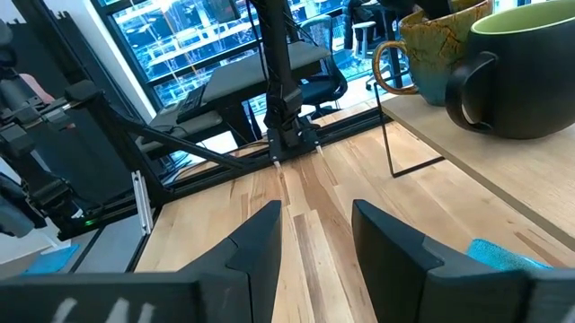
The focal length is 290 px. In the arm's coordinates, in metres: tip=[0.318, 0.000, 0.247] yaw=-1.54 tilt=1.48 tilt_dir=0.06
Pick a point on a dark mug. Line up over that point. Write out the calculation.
Dark mug: at (512, 82)
Going straight down, the gripper lands: below the image
Error right in the image ≈ 0.172 m
Error up in the image ≈ 0.160 m
Image right, in the arm's axes = (cos(yaw), sin(yaw)) = (cos(-1.54), sin(-1.54)) = (0.031, -1.000)
Image up, in the arm's axes = (-sin(yaw), cos(yaw)) = (1.000, 0.031)
Move = error right · image right + error up · image up = 0.172 · (0.031, -1.000) + 0.160 · (1.000, 0.031) = (0.165, -0.167) m
New position = tip + move = (0.318, 0.000) + (0.165, -0.167) = (0.483, -0.167) m
Length of the move = √(0.165² + (-0.167)²) = 0.235 m
Lined up to begin with (within 0.02 m)? 0.235 ≥ 0.02, so no
